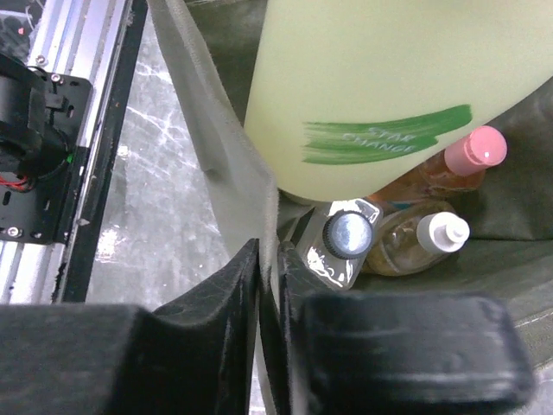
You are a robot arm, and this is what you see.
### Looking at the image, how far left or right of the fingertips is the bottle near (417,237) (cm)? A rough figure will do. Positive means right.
11

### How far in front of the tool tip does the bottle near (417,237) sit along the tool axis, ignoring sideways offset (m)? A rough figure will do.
0.07

